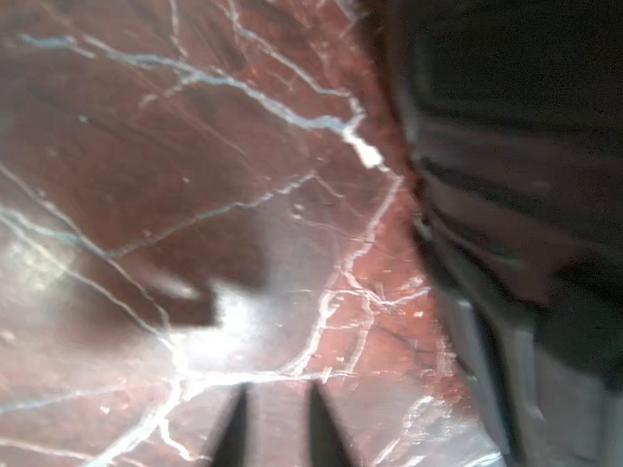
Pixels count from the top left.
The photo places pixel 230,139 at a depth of 8.5cm.
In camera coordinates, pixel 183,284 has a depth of 9.3cm.
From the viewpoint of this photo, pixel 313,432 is 8.5cm away.
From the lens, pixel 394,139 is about 11.5cm away.
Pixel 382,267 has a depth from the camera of 13.8cm.
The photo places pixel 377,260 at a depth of 13.4cm.
